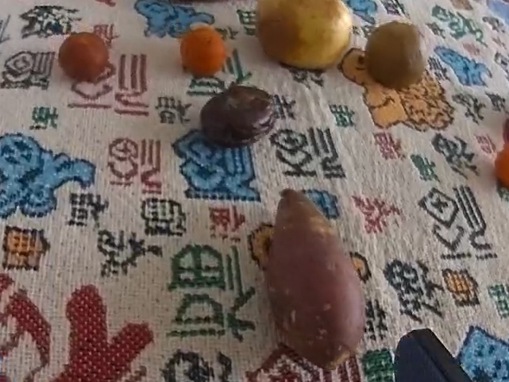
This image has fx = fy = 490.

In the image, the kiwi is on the right.
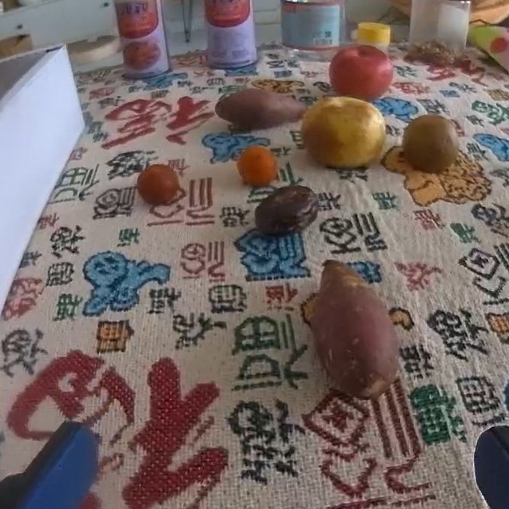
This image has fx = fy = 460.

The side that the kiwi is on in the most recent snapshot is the right.
